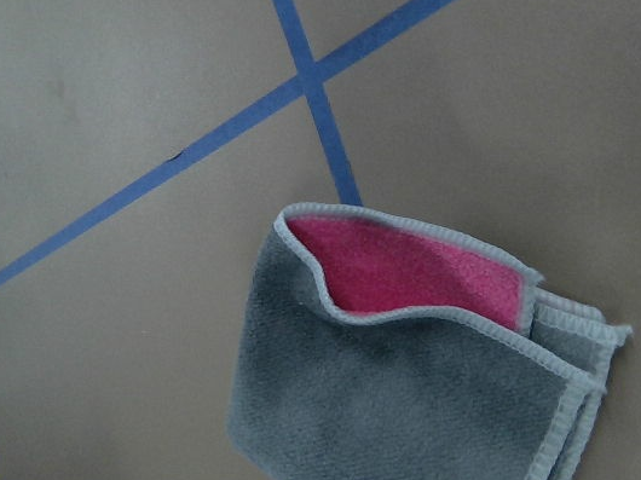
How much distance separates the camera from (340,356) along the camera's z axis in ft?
0.747

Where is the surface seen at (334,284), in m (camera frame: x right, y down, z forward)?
(0.006, 0.018, 0.222)

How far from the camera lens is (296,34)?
0.253m

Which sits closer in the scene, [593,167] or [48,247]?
[593,167]

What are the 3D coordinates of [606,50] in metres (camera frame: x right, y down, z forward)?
(0.095, -0.063, 0.182)

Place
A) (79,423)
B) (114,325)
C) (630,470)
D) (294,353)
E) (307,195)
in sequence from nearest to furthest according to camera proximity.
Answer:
(630,470), (294,353), (307,195), (114,325), (79,423)

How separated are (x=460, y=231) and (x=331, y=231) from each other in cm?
5.0

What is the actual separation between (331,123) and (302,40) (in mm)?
42

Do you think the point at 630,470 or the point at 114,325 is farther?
the point at 114,325

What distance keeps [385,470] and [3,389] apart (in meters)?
0.343

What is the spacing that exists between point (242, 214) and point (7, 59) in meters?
0.246

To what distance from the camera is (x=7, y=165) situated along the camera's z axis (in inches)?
16.02

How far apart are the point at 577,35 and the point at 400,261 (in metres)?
0.100

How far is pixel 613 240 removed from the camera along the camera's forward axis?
0.602 ft

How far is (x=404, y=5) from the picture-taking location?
0.731 ft

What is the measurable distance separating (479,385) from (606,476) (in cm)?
5.1

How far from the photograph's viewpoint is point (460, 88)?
0.211 metres

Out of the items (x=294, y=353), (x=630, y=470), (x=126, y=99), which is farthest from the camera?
(x=126, y=99)

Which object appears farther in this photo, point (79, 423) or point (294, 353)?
point (79, 423)

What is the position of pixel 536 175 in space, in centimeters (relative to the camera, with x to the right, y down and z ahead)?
(7.7, -2.3, 19.7)

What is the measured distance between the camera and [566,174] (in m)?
0.191

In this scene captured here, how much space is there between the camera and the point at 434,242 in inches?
8.13

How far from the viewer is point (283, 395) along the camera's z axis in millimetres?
241
